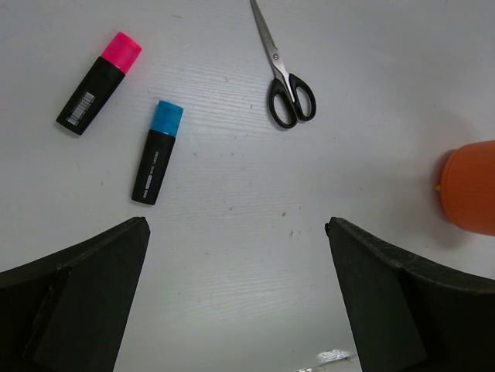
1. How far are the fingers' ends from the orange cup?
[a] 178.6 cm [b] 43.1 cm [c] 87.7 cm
b
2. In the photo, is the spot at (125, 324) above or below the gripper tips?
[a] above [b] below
b
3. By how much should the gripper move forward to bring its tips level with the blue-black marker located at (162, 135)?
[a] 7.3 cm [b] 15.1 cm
b
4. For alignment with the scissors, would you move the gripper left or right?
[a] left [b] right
b
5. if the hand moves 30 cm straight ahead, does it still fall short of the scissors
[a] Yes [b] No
b
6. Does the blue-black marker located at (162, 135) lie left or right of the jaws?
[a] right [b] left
b
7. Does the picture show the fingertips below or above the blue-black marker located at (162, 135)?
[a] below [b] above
a
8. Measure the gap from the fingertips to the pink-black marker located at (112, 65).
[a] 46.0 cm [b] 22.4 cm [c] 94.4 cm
b
